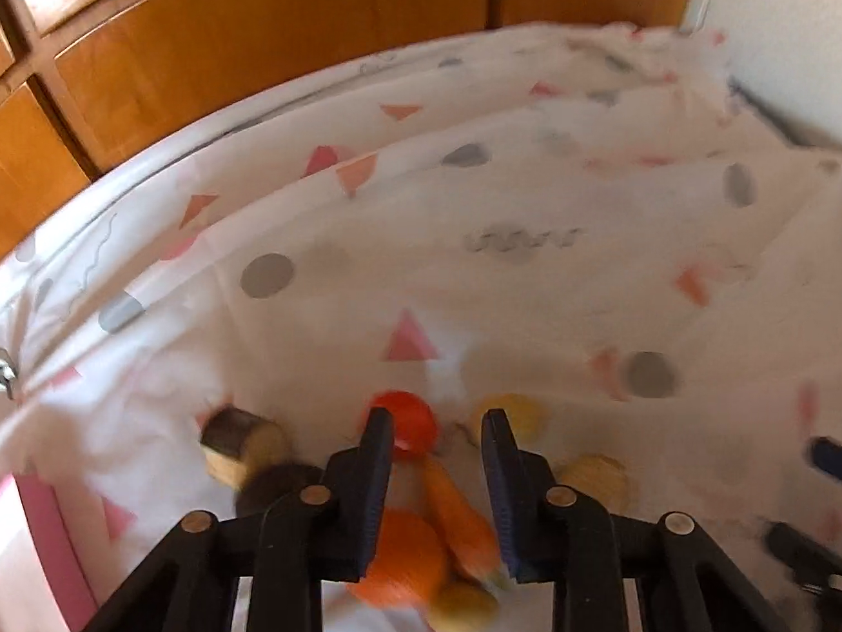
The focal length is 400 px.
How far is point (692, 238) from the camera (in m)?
0.206
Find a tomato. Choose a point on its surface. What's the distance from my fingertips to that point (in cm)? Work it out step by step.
Where the fingertips would meet: at (433, 419), depth ≈ 13.1 cm
Tomato: at (407, 422), depth ≈ 14.7 cm
Ahead = object depth − fingertip depth = 14.7 − 13.1 = 1.6 cm
Right of the fingertips ≈ -1.0 cm
Down from the fingertips ≈ 0.6 cm
Total distance = √(ahead² + right² + down²) = √(1.6² + (-1.0)² + 0.6²) = 2.0 cm
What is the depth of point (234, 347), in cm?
17.8
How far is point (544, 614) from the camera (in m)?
0.122
